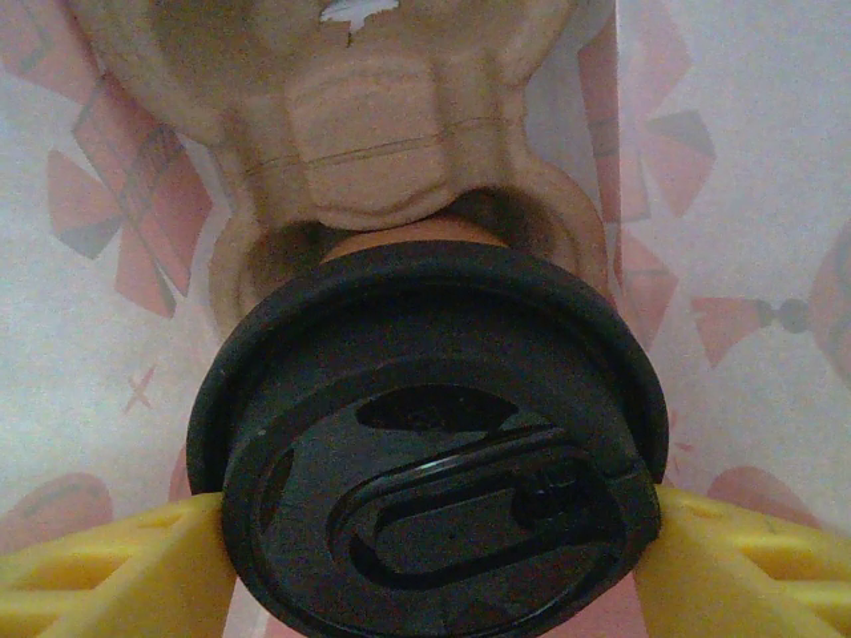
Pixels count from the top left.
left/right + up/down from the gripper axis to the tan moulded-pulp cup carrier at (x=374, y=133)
1.1 centimetres left; 6.1 centimetres up.
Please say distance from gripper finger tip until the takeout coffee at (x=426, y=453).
2.4 centimetres.
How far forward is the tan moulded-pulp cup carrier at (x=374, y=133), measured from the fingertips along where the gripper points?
4.0 centimetres.
